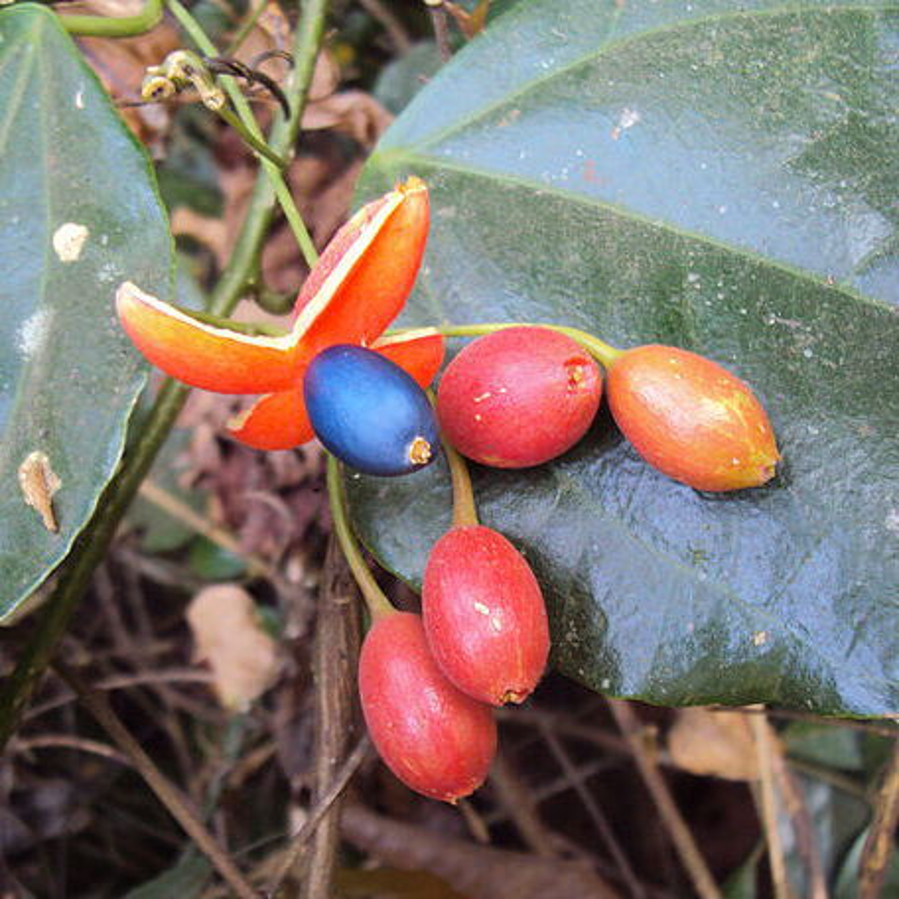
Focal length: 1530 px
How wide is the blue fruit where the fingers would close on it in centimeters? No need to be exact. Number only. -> 1
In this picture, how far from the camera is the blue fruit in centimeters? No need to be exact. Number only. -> 15
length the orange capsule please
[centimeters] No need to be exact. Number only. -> 2
